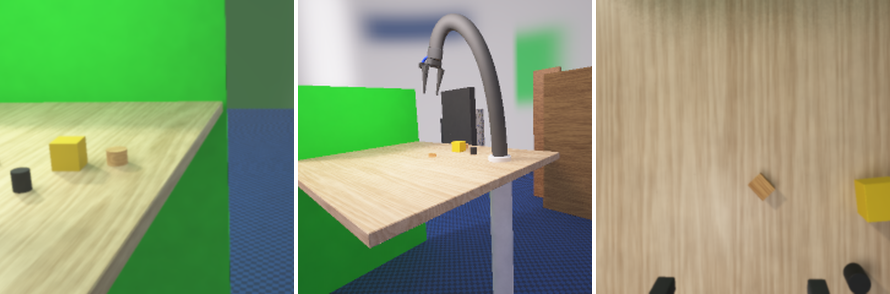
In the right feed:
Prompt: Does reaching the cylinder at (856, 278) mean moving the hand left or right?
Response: right

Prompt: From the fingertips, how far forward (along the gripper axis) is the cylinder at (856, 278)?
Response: 8.6 inches

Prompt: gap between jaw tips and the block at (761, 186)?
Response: 10.9 inches

